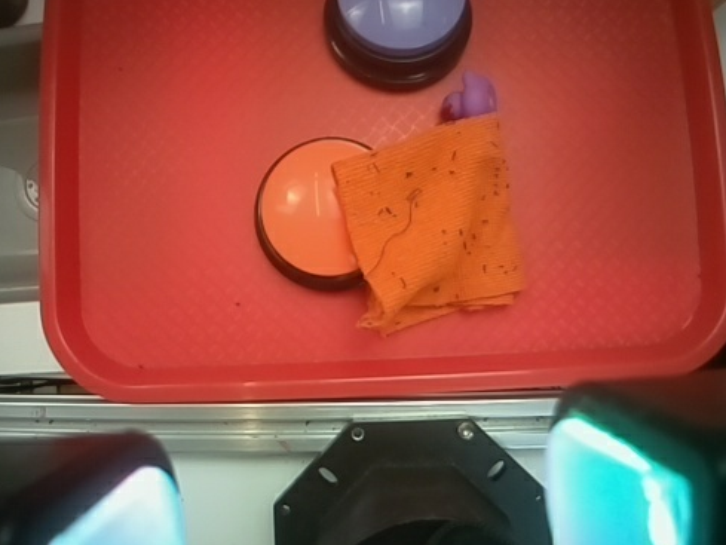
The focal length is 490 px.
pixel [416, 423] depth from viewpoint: 10.4 inches
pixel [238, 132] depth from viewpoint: 11.6 inches
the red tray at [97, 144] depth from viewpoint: 11.5 inches
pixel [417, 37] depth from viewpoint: 10.8 inches
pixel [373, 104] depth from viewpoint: 11.7 inches
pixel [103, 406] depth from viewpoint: 11.0 inches
